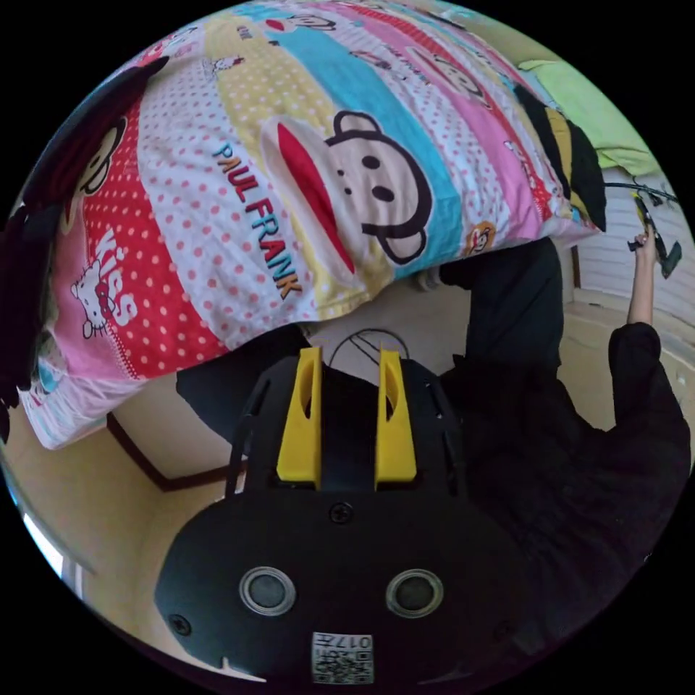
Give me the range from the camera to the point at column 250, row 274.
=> 14.0 centimeters
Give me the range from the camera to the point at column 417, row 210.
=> 15.7 centimeters
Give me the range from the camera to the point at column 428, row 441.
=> 7.1 centimeters
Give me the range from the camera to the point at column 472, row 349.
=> 38.7 centimeters
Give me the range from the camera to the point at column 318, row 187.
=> 12.6 centimeters
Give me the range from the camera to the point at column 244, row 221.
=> 12.0 centimeters
